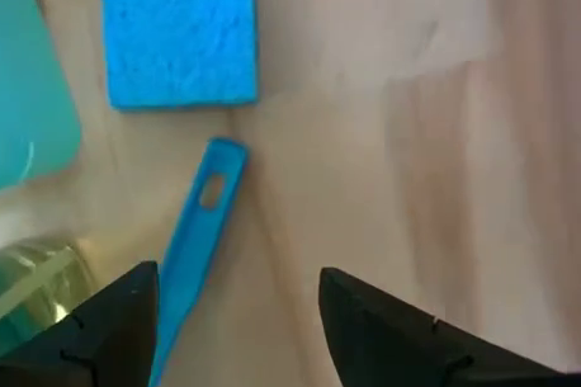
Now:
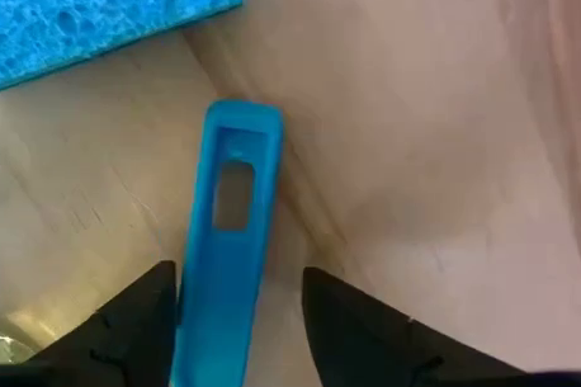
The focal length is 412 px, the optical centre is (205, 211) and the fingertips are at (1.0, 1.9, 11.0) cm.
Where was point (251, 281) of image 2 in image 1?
[212, 241]
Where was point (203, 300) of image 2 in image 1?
[180, 249]
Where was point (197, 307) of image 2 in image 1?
[175, 254]
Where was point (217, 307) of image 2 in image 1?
[187, 255]
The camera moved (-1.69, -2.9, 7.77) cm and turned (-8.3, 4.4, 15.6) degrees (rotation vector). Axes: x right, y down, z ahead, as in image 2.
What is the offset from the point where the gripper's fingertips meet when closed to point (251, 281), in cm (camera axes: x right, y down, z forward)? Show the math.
Match in image 1: (212, 241)
Lens distortion: small
With the camera's turn undone = (212, 241) rotated by (8.3, -4.4, -15.6) degrees = (180, 183)
Parallax in y = 183 - 281 = -98 px
Pixels from centre = 183 - 211 = -28 px
Depth = (focal length * move down - pixels from centre * move ahead) / parallax = (412 * (-2.9) - (-28) * 7.77) / (-98) = (-1194.8 - (-217.56)) / (-98) = -977.24 / (-98) = 10.0 cm
Right of the camera = (x - centre x) * depth / focal length = (251 - 205) * 10.0 / 412 = 1.1 cm
Down from the camera = (y - centre y) * depth / focal length = (281 - 211) * 10.0 / 412 = 1.7 cm
From the fingertips = (right, down, depth) - fingertips = (1.1, 1.7, 10.0) - (1.0, 1.9, 11.0) = (0.1, -0.2, -1.0) cm
Between the fingers? yes
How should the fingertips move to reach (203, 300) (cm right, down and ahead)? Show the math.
Match in image 1: (180, 249)
Lens distortion: small
With the camera's turn undone = (180, 249) rotated by (8.3, -4.4, -15.6) degrees = (152, 200)
Parallax in y = 200 - 300 = -100 px
Pixels from centre = 200 - 211 = -11 px
Depth = (focal length * move down - pixels from centre * move ahead) / parallax = (412 * (-2.9) - (-11) * 7.77) / (-100) = (-1194.8 - (-85.47)) / (-100) = -1109.33 / (-100) = 11.1 cm
Right of the camera = (x - centre x) * depth / focal length = (203 - 205) * 11.1 / 412 = -0.1 cm
Down from the camera = (y - centre y) * depth / focal length = (300 - 211) * 11.1 / 412 = 2.4 cm
From the fingertips = (right, down, depth) - fingertips = (-0.1, 2.4, 11.1) - (1.0, 1.9, 11.0) = (-1.1, 0.5, 0.1) cm
Between the fingers? yes
